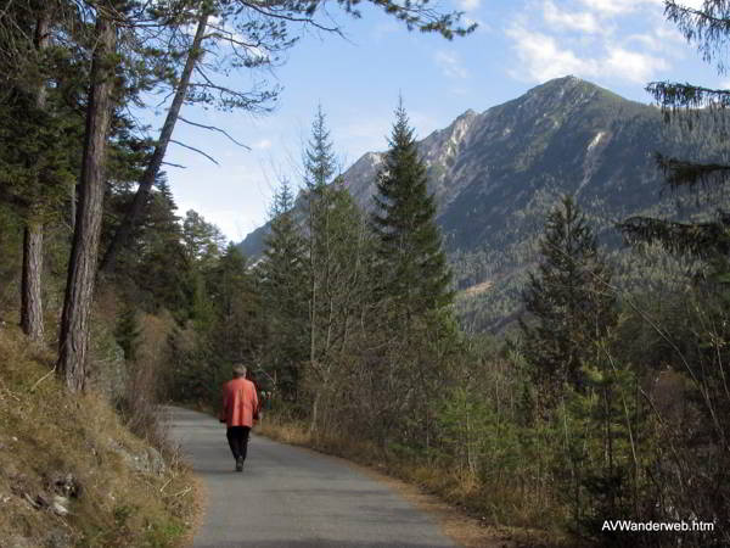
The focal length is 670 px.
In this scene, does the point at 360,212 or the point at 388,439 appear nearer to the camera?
the point at 388,439

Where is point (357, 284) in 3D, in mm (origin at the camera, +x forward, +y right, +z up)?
(20609, -243, -318)

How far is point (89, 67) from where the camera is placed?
826 cm

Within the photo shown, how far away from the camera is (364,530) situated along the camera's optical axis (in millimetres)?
7074

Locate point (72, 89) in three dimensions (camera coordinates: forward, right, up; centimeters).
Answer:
(928, -404, 255)

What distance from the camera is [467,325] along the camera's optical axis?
14.2m

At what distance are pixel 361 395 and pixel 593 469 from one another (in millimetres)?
9456

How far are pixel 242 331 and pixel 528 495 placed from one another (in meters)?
26.6

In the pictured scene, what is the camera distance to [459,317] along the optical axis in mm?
18174

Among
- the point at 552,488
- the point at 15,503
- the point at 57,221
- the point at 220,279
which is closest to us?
the point at 15,503

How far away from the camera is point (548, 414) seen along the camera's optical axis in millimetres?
8401

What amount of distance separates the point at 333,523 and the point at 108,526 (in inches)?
96.4

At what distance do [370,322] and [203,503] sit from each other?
11372 mm

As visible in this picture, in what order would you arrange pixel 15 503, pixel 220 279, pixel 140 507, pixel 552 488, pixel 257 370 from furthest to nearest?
pixel 220 279
pixel 257 370
pixel 552 488
pixel 140 507
pixel 15 503

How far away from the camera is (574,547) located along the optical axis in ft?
20.3

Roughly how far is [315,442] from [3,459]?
38.4 ft

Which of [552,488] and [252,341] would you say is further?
[252,341]

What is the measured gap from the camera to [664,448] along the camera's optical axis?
16.9 feet

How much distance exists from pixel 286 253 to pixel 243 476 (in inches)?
830

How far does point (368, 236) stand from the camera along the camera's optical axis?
20.9m

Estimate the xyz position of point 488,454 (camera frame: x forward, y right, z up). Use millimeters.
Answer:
(9986, 1835, -2686)

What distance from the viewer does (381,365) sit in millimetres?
14797

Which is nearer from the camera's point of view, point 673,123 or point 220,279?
point 673,123
